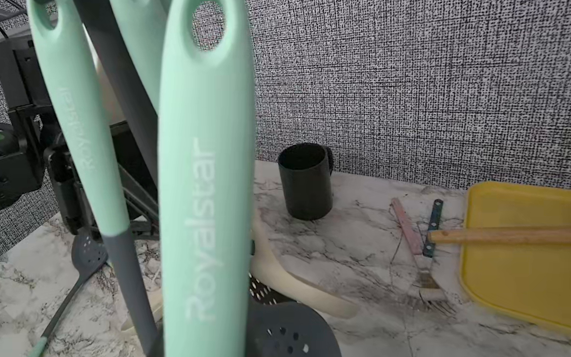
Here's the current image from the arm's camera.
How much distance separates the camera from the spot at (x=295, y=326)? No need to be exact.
0.29m

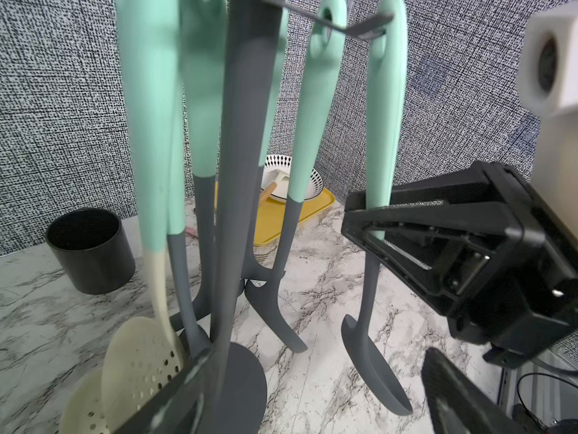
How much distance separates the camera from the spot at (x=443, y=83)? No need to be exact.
0.48m

